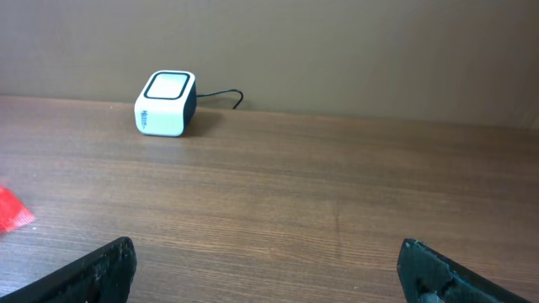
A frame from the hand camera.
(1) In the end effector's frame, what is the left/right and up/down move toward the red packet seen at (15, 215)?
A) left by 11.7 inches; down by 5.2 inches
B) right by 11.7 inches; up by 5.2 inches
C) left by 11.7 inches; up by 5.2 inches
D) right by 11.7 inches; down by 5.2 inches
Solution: A
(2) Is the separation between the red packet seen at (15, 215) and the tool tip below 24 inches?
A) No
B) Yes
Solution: B
